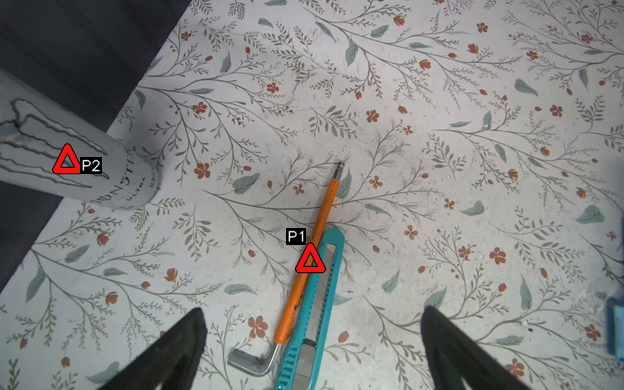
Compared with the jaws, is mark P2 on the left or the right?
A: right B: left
B: left
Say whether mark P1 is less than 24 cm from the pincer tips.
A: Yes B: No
A: Yes
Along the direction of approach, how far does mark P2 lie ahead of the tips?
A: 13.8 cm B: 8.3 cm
B: 8.3 cm
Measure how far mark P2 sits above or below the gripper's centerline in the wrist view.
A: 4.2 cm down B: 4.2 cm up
B: 4.2 cm up
